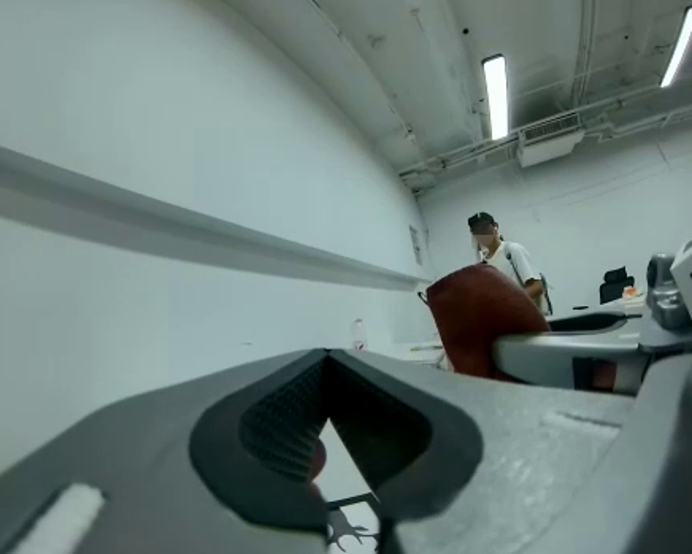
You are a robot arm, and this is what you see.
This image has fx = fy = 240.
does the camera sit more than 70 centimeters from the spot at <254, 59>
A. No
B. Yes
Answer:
B. Yes
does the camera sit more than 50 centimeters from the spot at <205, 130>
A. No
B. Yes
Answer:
B. Yes
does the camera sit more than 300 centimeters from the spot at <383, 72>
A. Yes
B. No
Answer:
B. No
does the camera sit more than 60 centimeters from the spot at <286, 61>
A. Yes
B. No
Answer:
A. Yes
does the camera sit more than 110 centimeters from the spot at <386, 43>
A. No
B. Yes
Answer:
B. Yes
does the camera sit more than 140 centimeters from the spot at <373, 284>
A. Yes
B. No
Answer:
A. Yes
